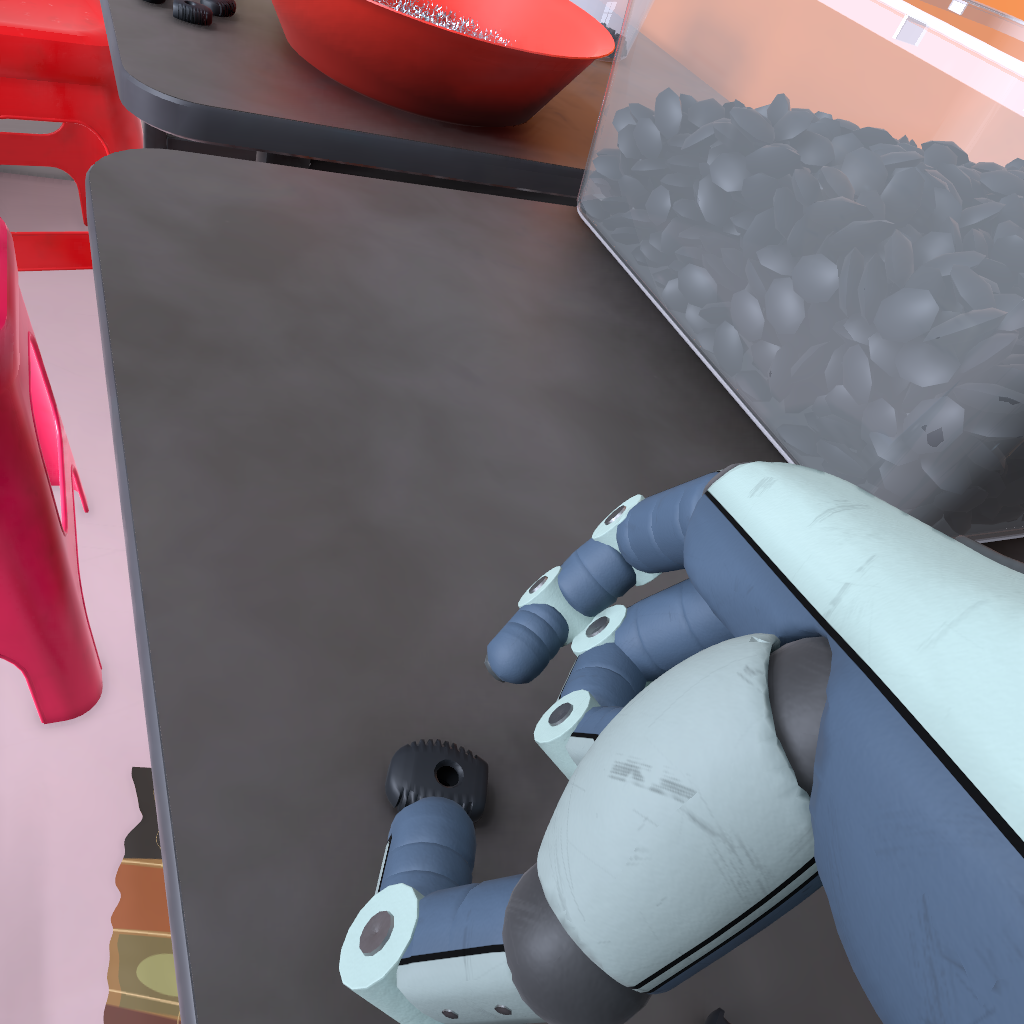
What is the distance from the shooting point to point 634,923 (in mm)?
80

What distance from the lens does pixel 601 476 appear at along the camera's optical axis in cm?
26.1

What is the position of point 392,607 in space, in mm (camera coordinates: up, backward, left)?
(-24, -196, 29)

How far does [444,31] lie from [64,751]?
0.835 metres

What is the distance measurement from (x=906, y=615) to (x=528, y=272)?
30.3 cm

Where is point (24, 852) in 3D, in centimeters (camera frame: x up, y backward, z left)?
(-34.0, -79.5, 48.7)

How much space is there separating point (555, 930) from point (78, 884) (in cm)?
88.9

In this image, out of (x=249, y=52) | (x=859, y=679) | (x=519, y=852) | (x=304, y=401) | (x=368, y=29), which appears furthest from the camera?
(x=249, y=52)

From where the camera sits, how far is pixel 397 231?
1.113ft

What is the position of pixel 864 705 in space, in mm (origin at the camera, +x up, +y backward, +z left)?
(-16, -67, -30)

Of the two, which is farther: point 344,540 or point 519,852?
point 344,540

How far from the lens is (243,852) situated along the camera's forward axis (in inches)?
5.74

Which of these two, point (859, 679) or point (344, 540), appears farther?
point (344, 540)

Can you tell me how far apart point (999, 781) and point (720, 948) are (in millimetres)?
37

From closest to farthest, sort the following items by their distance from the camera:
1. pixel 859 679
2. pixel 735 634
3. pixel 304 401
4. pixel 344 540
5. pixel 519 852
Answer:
1. pixel 859 679
2. pixel 735 634
3. pixel 519 852
4. pixel 344 540
5. pixel 304 401

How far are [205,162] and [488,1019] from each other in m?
0.335

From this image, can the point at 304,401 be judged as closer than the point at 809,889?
No

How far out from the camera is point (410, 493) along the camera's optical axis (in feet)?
0.745

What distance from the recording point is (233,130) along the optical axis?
380 millimetres

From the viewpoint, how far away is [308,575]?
195mm

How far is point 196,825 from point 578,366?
213 mm

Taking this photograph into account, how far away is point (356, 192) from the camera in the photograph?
0.353 meters

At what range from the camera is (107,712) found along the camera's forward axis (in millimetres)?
920
